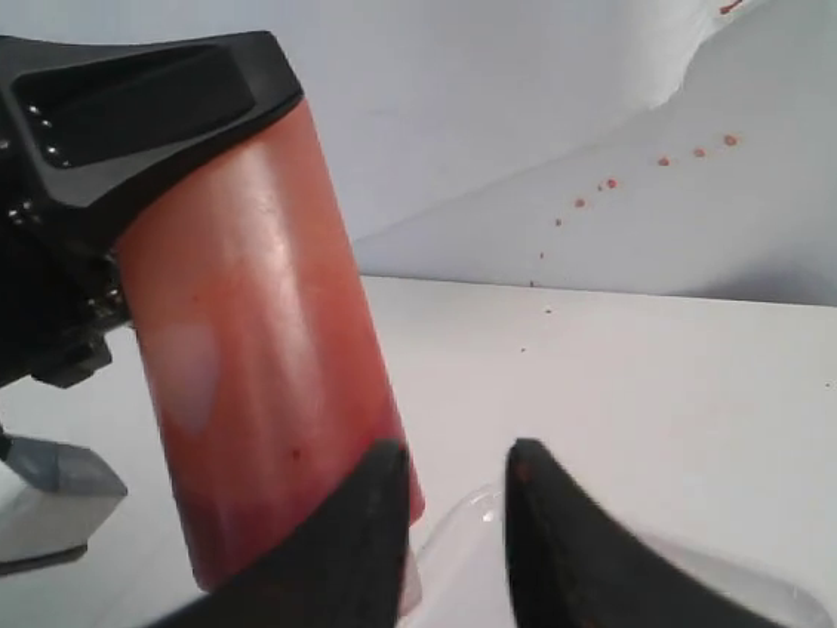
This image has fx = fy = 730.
Give the sideways, vertical and forward/back distances from the fingertips to the bottle at 261,356. No need to be exact.
Answer:
44 mm left, 7 mm up, 58 mm forward
